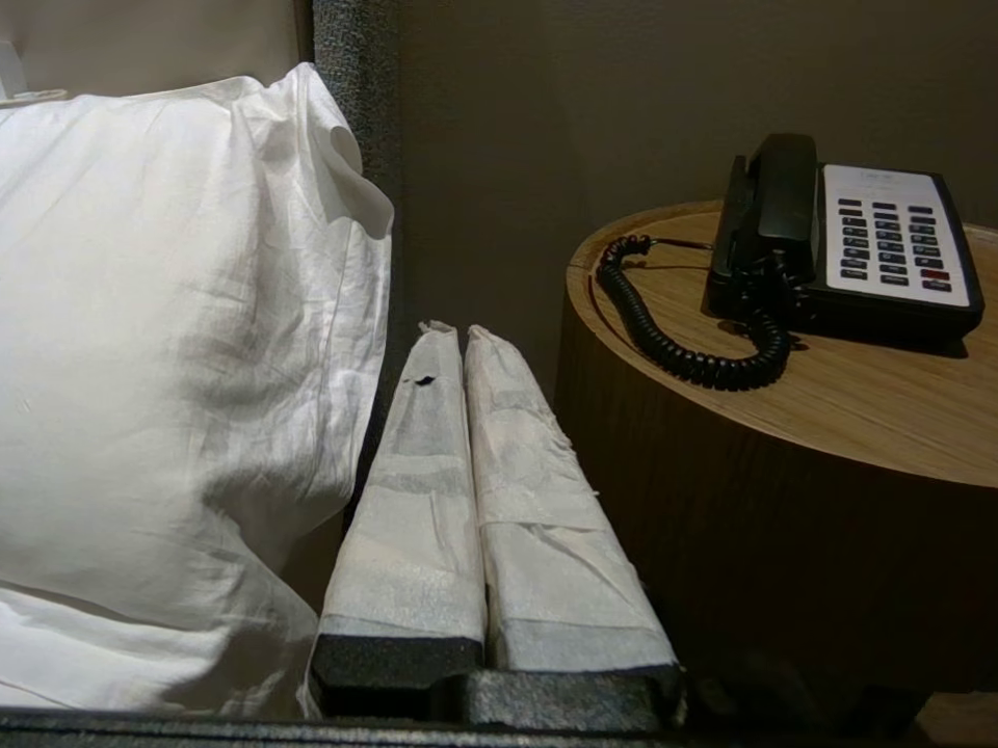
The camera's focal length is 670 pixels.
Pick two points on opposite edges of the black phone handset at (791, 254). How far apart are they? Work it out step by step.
Actual size ≈ 25.6 cm
Edges: (611, 299), (955, 214)
Size in the image = √((955 − 611)² + (299 − 214)²) = 354 px
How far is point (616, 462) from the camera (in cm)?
44.3
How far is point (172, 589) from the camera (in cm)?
27.1
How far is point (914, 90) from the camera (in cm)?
67.5
